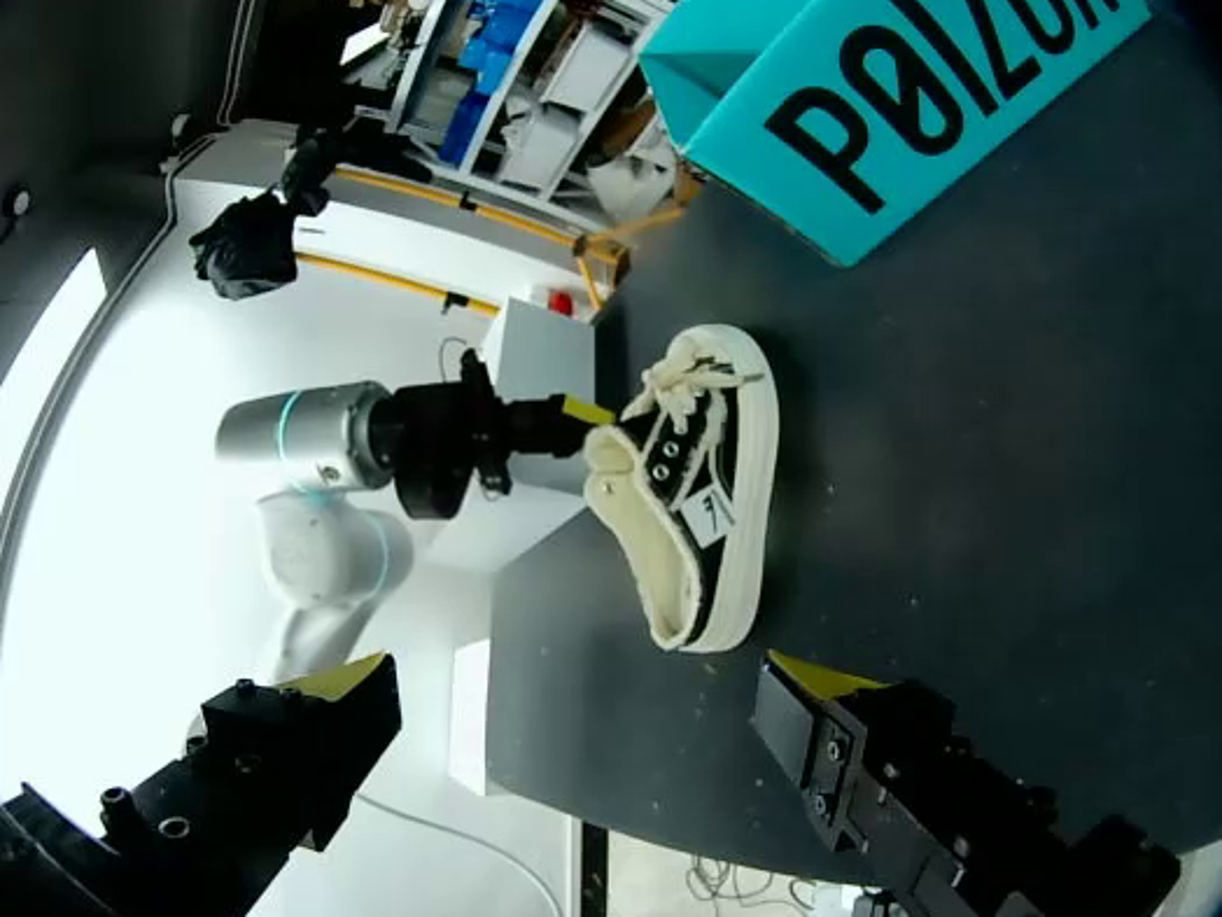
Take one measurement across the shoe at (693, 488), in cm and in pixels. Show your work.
Real size ~ 13.6 cm
Opposite edges: (586, 488), (770, 488)
Size in the image = 770 - 586 = 184 px
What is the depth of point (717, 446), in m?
0.33
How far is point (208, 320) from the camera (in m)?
1.59
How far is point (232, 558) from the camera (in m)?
1.38
